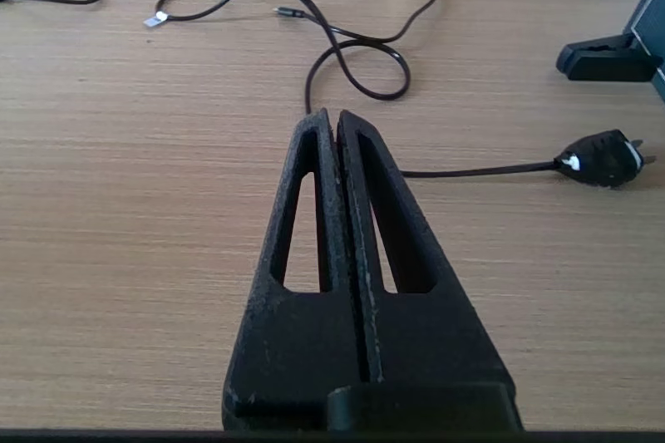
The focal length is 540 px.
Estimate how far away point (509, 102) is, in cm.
35.6
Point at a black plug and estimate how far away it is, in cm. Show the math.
Pixel: (603, 162)
Opposite edges: (560, 172), (638, 151)
Apparent span = √((638 - 560)² + (172 - 151)²) = 81 px
True span ≈ 4.6 cm
Depth = focal length · true span / apparent span = 540 · 4.6 / 81 = 30.7 cm
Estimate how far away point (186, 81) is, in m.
0.36
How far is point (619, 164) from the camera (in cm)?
30.2
